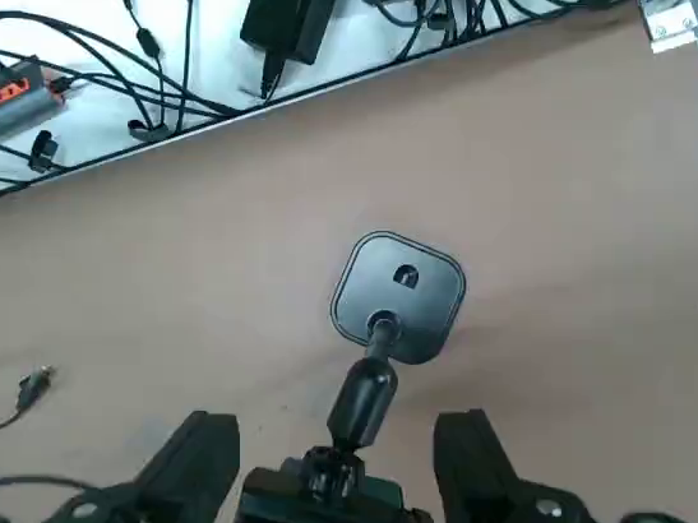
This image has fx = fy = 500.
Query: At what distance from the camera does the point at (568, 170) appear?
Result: 0.522 m
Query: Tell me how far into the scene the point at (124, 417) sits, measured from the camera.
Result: 0.545 m
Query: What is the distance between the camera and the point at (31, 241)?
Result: 0.569 m
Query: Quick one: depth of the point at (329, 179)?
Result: 0.545 m
